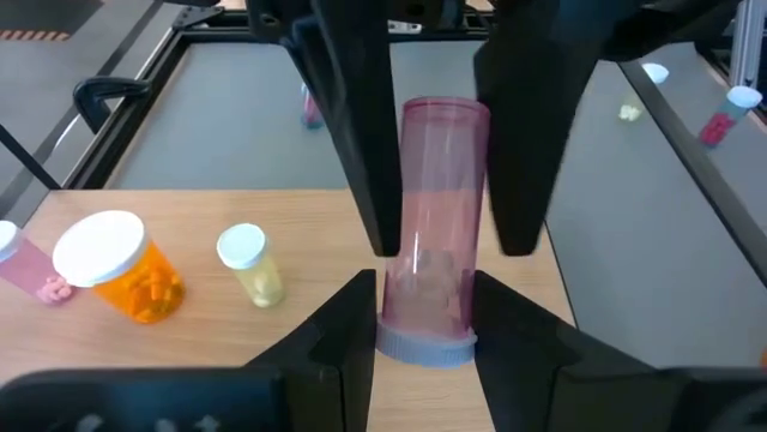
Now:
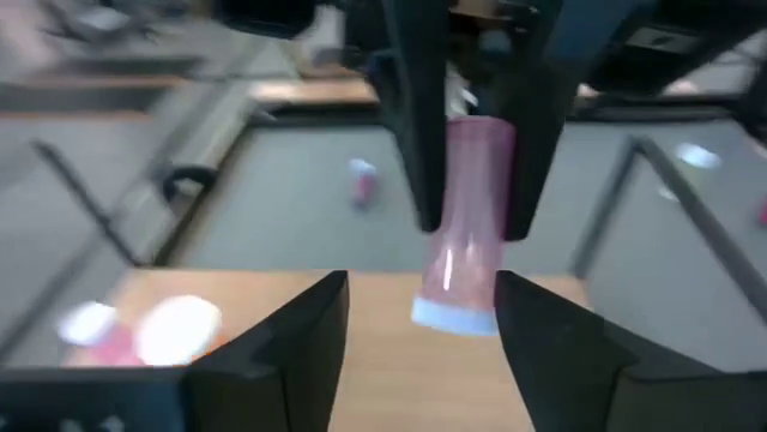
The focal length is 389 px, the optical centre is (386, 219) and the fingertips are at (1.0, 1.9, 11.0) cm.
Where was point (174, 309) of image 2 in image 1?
[93, 225]
